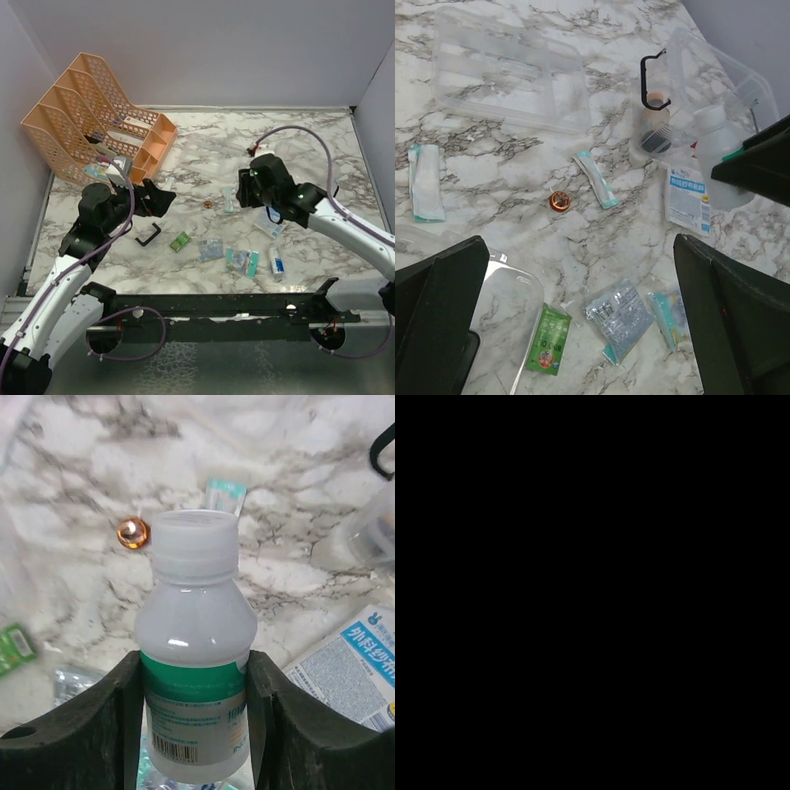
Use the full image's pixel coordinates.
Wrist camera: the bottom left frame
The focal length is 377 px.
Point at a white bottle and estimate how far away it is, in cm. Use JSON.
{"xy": [192, 620], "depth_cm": 11.8}
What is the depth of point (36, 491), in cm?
32.0
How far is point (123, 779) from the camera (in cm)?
10.6
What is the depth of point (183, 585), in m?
0.116
